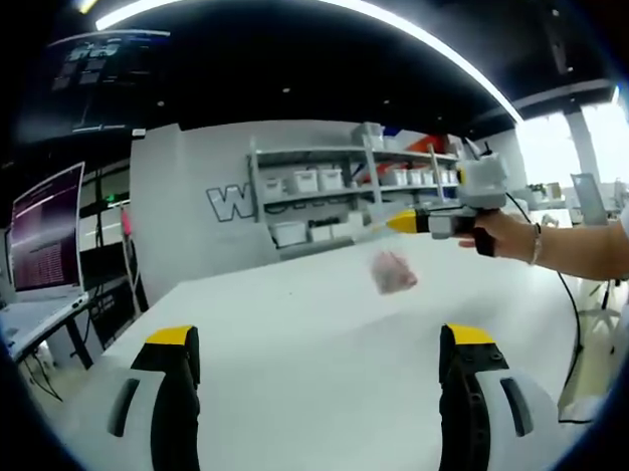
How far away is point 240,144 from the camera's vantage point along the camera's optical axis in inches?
98.56

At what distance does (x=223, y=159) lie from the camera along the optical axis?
242.5 cm

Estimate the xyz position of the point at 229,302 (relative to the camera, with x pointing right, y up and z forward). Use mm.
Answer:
(-256, -201, 581)

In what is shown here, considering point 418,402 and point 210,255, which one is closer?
point 418,402

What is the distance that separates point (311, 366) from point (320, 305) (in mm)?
222

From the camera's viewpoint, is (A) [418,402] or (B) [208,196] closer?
(A) [418,402]

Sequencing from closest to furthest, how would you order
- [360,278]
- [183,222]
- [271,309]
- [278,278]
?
[271,309] < [360,278] < [278,278] < [183,222]

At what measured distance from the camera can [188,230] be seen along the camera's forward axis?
2253mm

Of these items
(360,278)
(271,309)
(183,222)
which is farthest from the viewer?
(183,222)

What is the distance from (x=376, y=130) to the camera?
2.466 metres

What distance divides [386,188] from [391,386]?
2495 mm

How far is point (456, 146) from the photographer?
10.884ft

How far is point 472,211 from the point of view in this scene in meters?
0.224

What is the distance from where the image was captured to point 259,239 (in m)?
2.431

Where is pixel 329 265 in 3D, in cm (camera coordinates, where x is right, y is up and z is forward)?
(6.2, -12.9, 90.3)

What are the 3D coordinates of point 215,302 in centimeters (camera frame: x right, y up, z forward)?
(-31.2, -21.0, 59.4)

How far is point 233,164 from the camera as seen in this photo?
246.8 centimetres

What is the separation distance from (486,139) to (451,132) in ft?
3.530

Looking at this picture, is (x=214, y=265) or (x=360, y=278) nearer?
(x=360, y=278)

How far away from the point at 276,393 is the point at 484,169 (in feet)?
1.229

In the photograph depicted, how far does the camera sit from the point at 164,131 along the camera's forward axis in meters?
2.127

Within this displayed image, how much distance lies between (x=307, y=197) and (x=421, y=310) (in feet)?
6.372

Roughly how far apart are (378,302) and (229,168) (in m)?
2.567
